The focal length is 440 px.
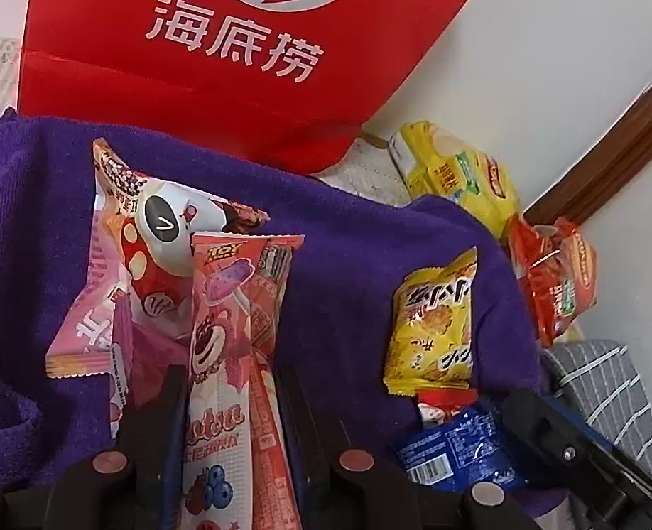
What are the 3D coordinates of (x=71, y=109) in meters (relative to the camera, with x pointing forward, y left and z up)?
(0.208, 0.142, 0.092)

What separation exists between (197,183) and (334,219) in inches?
3.48

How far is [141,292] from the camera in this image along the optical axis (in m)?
0.132

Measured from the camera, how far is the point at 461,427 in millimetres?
201

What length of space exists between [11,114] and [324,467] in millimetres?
242

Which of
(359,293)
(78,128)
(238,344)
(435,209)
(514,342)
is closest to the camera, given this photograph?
(238,344)

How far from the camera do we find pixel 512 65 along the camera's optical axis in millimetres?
407

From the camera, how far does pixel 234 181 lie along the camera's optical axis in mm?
229

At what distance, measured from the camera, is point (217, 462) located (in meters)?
0.086

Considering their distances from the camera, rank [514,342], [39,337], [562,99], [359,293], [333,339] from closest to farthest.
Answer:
[39,337]
[333,339]
[359,293]
[514,342]
[562,99]

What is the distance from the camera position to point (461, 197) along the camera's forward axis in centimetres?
36.3

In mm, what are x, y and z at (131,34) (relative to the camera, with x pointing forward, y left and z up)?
(184, 93, 119)

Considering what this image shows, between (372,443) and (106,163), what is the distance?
0.177 metres

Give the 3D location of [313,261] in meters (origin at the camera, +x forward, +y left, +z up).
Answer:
(0.260, 0.007, 0.002)

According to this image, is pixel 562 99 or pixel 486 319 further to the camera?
pixel 562 99

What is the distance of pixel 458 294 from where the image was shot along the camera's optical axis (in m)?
0.234

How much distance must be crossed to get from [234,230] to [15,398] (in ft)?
0.322

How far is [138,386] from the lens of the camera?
0.116 meters

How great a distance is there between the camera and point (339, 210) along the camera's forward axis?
0.876 feet

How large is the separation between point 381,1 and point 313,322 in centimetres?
17.8

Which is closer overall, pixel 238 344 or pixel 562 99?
pixel 238 344

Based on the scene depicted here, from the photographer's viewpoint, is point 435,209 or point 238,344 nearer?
point 238,344
